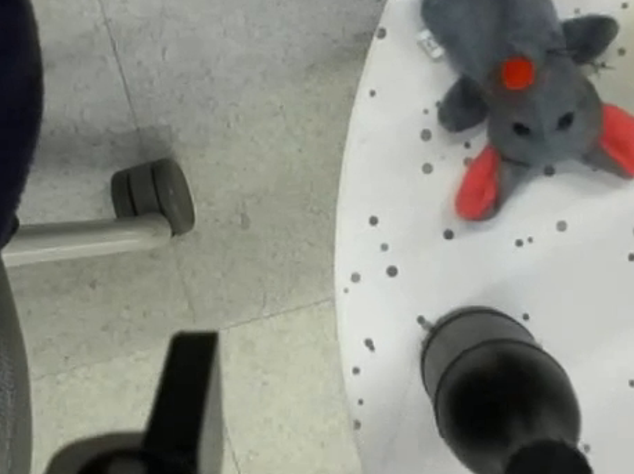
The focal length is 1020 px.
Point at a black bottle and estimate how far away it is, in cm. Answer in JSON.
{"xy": [492, 376], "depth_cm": 21.9}
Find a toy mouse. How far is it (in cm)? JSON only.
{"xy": [517, 51], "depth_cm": 25.3}
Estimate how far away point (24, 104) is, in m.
0.363
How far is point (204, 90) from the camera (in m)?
0.825
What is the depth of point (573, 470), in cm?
18.1
